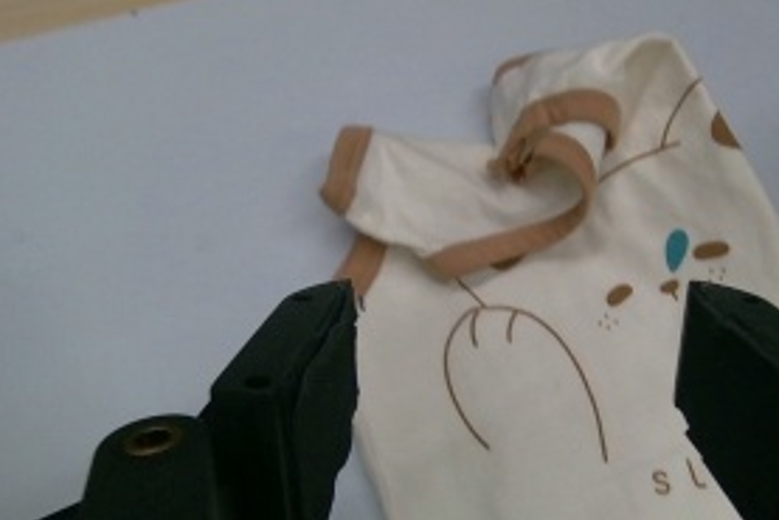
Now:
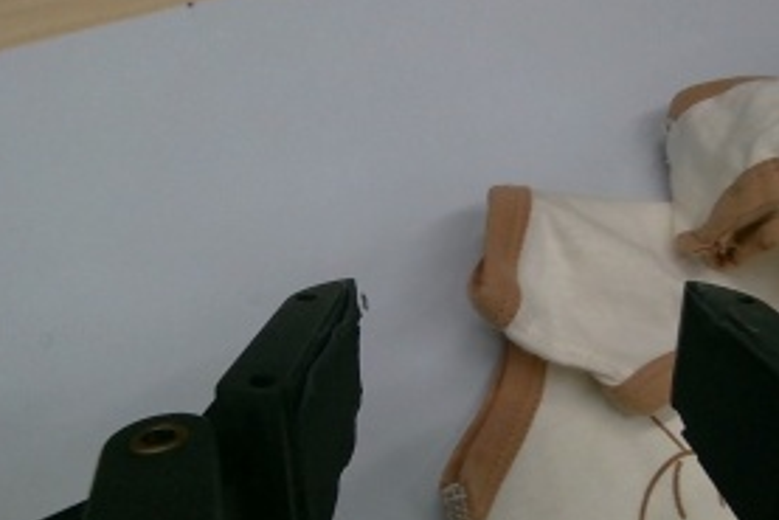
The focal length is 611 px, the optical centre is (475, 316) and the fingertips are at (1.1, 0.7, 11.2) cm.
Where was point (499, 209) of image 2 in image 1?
[345, 139]
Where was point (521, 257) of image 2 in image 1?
[361, 171]
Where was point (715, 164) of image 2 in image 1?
[511, 108]
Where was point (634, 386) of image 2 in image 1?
[441, 256]
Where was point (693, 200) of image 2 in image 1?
[501, 138]
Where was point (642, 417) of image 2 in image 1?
[452, 281]
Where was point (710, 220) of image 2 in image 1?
[505, 147]
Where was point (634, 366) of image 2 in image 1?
[441, 245]
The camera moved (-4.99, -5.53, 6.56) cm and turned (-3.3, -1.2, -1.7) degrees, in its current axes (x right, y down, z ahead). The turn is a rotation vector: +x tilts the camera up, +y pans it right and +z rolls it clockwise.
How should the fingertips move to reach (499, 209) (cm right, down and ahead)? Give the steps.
Same point in image 1: (345, 139)
Lens distortion: small
Without the rotation = (345, 139) rotated by (3.3, 1.2, 1.7) degrees = (362, 97)
Parallax in x = 362 - 499 = -137 px
Pixels from centre = 362 - 475 = -113 px
Depth = (focal length · move right - pixels from centre · move ahead) / parallax = (611 · (-4.99) - (-113) · 6.56) / (-137) = (-3048.89 - (-741.28)) / (-137) = -2307.61 / (-137) = 16.8 cm
Right of the camera = (x - centre x) · depth / focal length = (499 - 475) · 16.8 / 611 = 0.7 cm
Down from the camera = (y - centre y) · depth / focal length = (209 - 316) · 16.8 / 611 = -2.9 cm
From the fingertips = (right, down, depth) - fingertips = (0.7, -2.9, 16.8) - (1.1, 0.7, 11.2) = (-0.4, -3.6, 5.6) cm
Between the fingers? no
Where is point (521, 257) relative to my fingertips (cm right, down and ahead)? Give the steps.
Same point in image 1: (361, 171)
Lens distortion: small
Without the rotation = (361, 171) rotated by (3.3, 1.2, 1.7) degrees = (377, 131)
Parallax in x = 377 - 521 = -144 px
Pixels from centre = 377 - 475 = -98 px
Depth = (focal length · move right - pixels from centre · move ahead) / parallax = (611 · (-4.99) - (-98) · 6.56) / (-144) = (-3048.89 - (-642.88)) / (-144) = -2406.01 / (-144) = 16.7 cm
Right of the camera = (x - centre x) · depth / focal length = (521 - 475) · 16.7 / 611 = 1.3 cm
Down from the camera = (y - centre y) · depth / focal length = (257 - 316) · 16.7 / 611 = -1.6 cm
From the fingertips = (right, down, depth) - fingertips = (1.3, -1.6, 16.7) - (1.1, 0.7, 11.2) = (0.2, -2.3, 5.5) cm
Between the fingers? no
